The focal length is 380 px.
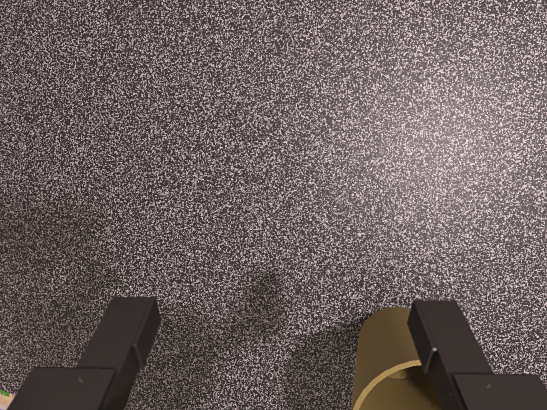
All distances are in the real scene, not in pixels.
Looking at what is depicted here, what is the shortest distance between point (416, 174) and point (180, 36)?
8.89 inches

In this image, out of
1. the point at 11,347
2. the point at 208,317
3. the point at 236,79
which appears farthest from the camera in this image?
the point at 11,347

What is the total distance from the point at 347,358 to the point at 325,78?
0.235 metres

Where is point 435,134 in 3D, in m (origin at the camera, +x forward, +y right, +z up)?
(0.293, 0.127, 0.056)

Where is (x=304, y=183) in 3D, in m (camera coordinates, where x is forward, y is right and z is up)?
(0.312, 0.026, 0.018)

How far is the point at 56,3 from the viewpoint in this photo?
12.98 inches

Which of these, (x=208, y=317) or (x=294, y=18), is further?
(x=208, y=317)

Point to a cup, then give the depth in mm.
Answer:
(397, 396), 291 mm

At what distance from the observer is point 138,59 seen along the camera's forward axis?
323 millimetres

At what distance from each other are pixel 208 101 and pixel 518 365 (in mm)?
333

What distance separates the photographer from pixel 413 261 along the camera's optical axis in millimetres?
305

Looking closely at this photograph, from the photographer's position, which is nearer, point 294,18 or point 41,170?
point 294,18

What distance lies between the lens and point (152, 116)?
1.070 ft

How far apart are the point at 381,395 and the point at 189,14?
13.45 inches

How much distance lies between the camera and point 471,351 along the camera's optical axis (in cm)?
11.0

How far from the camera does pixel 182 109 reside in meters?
0.322

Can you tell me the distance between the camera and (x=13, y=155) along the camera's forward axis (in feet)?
1.146

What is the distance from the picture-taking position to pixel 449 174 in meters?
0.295
